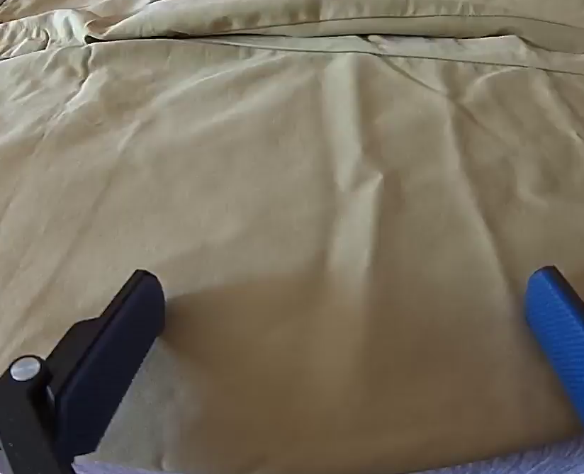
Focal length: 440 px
From the camera, how far is the point at (13, 310) (mm)? Reply in plain English.
Answer:
The distance between the lens and the point at (13, 310) is 119mm.
Straight-line distance, the point at (13, 310) to the point at (37, 47) (mm)? Reply in plain English.
Answer:
The distance of the point at (13, 310) from the point at (37, 47) is about 209mm.
Hey, which is nearer the camera, the point at (407, 145) or the point at (214, 452)? Reply in plain English.
Answer:
Weighing the point at (407, 145) against the point at (214, 452) for camera distance, the nearer is the point at (214, 452).
Could you check if the point at (306, 213) is closer to the camera than 60mm?
Answer:
No
